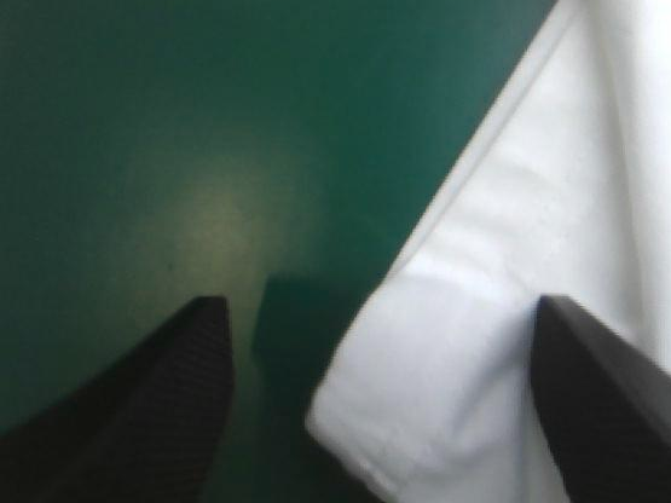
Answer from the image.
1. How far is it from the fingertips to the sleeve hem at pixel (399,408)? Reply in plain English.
The gap from the gripper tips to the sleeve hem at pixel (399,408) is around 1.6 cm.
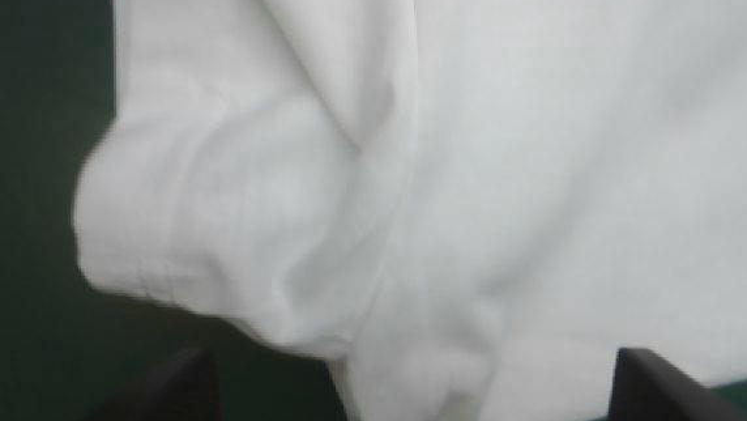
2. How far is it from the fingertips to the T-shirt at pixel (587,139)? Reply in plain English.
The gap from the gripper tips to the T-shirt at pixel (587,139) is around 7.8 cm.
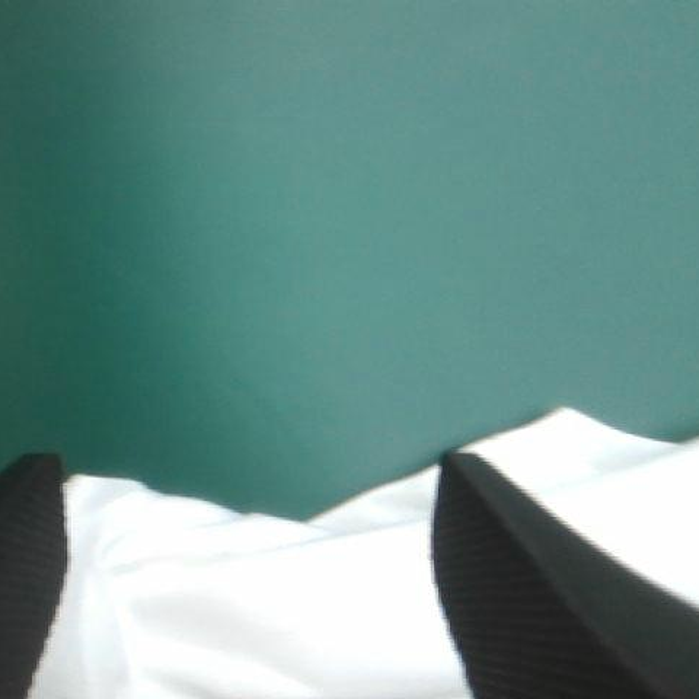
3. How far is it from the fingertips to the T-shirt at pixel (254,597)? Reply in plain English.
The gap from the gripper tips to the T-shirt at pixel (254,597) is around 13.8 cm.
